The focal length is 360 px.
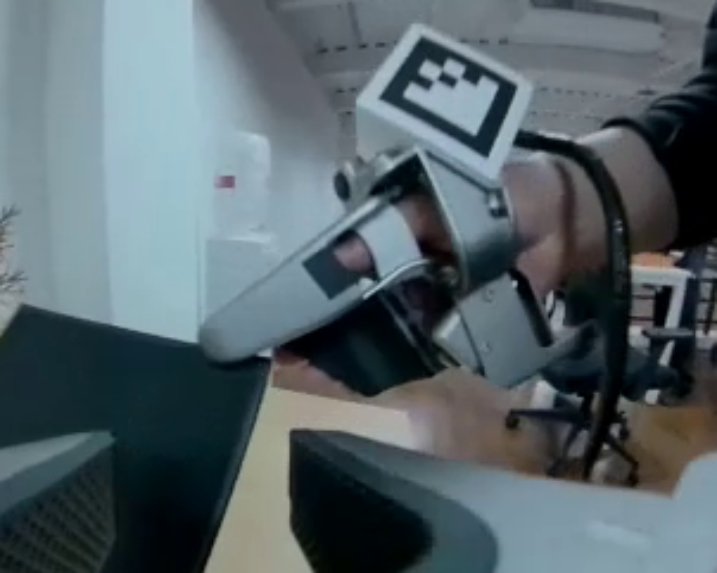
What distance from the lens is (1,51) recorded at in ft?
1.651

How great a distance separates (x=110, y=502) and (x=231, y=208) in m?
1.532

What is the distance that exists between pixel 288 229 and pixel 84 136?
8.697 ft

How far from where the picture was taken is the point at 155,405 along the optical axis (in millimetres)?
117

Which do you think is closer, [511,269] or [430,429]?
[511,269]

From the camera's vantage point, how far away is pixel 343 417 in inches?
17.48

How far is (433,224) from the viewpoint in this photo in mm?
157

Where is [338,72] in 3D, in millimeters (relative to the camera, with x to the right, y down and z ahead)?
(-88, -2616, 4135)

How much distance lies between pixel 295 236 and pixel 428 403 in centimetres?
212.8

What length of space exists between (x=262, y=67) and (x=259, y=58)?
7.5cm

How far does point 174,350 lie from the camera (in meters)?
0.128

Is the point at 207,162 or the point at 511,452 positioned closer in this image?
the point at 207,162

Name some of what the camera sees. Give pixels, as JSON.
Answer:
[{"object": "raised lid", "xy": [122, 412]}]

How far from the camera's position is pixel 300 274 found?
0.453 ft

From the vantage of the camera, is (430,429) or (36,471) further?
(430,429)

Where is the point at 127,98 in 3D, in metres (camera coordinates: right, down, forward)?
(-0.612, -0.549, 0.784)

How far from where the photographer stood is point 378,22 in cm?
326.3

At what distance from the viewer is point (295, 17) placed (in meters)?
3.026
